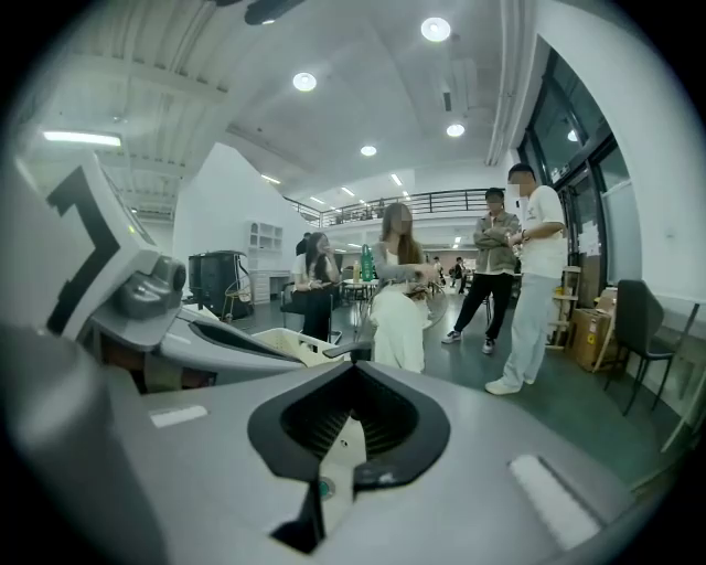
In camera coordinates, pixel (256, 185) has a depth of 339.6 cm.
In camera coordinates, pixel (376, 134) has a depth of 432.8 cm.
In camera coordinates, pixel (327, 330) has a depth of 134.1 cm.
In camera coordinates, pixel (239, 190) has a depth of 302.3 cm.
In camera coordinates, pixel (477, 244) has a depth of 145.0 cm.
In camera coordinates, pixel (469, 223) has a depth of 448.3 cm.
